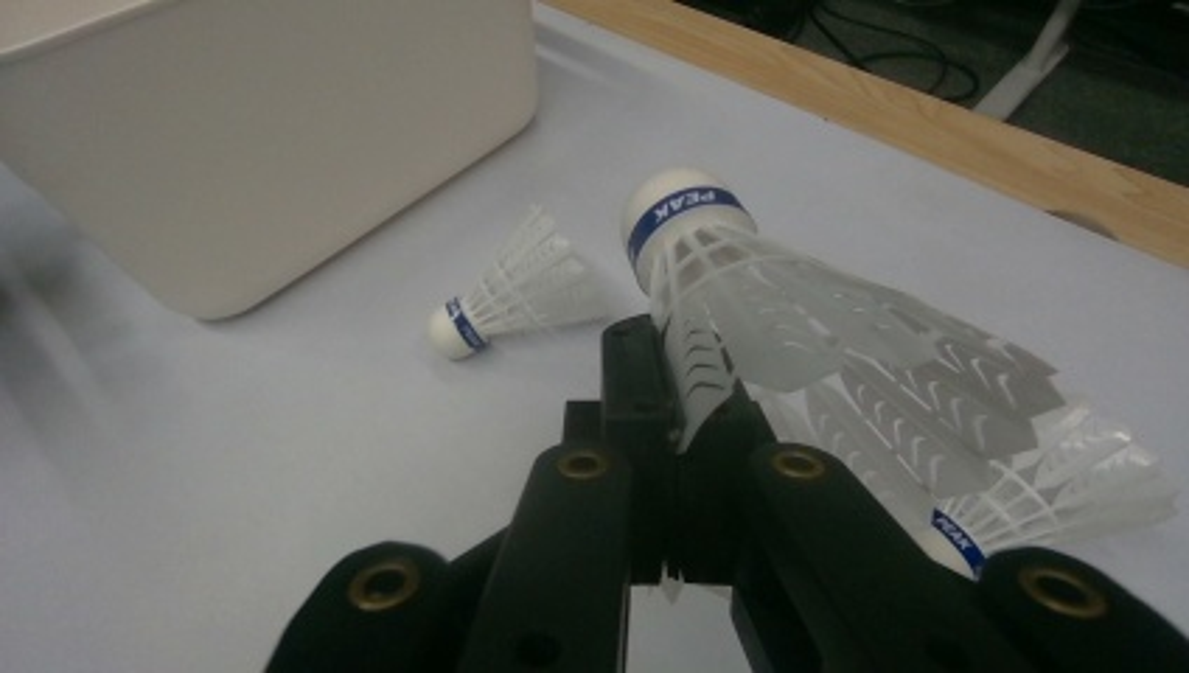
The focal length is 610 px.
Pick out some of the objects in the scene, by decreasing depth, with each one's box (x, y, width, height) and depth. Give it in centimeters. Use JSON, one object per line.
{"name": "black cable", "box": [808, 0, 173, 101], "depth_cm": 154.2}
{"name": "white plastic bin", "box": [0, 0, 536, 320], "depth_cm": 24.6}

